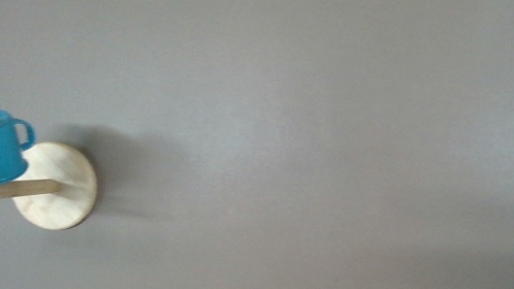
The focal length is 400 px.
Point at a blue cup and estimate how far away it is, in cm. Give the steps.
Pixel: (4, 163)
Opposite edges: (8, 114), (8, 181)
Span in pixels = 181 - 114 = 67 px
Real span ≈ 7.9 cm
Depth = focal length × real span / span in pixels = 400 × 7.9 / 67 = 47.2 cm
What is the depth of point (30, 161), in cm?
59.0
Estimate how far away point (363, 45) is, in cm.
54.8
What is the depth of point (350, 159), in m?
0.56
